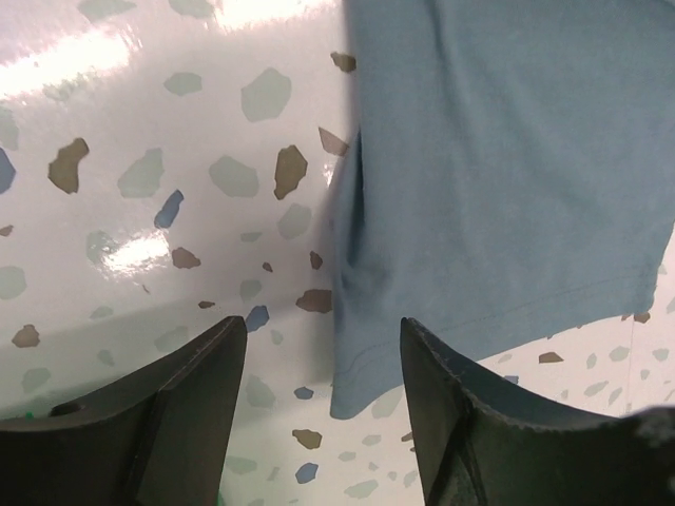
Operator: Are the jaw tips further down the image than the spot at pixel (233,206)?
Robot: yes
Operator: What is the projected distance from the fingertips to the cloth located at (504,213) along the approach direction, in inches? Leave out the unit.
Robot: 2.3
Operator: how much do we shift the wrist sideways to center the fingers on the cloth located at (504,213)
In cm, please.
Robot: right by 8.1
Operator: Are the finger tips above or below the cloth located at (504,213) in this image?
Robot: below
